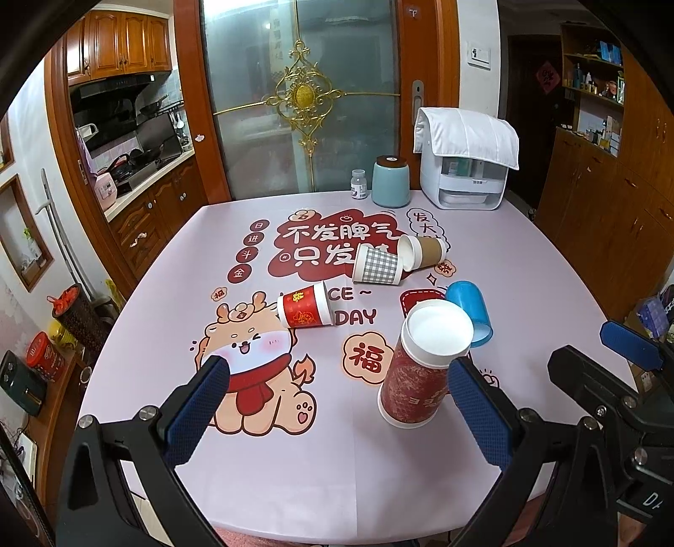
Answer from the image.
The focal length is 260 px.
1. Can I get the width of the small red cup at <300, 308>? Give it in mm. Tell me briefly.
Probably around 80 mm.
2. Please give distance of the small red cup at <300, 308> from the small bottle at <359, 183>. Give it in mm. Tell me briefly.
Best guess: 506 mm.
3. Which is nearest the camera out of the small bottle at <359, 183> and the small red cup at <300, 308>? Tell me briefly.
The small red cup is the nearer one.
